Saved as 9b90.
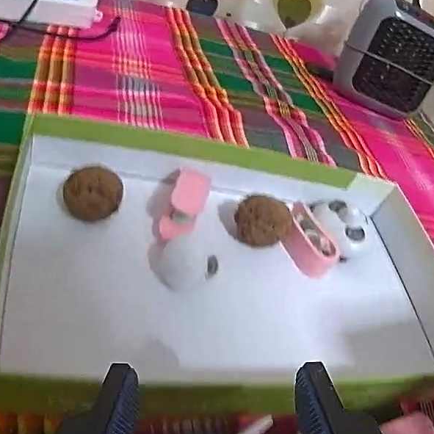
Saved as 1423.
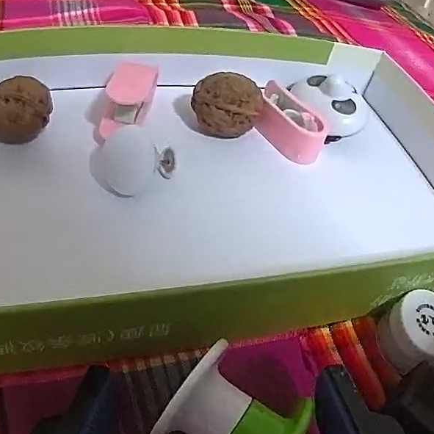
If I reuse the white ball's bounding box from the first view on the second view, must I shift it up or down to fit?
up
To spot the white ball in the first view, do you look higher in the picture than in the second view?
no
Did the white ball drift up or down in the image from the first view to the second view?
up
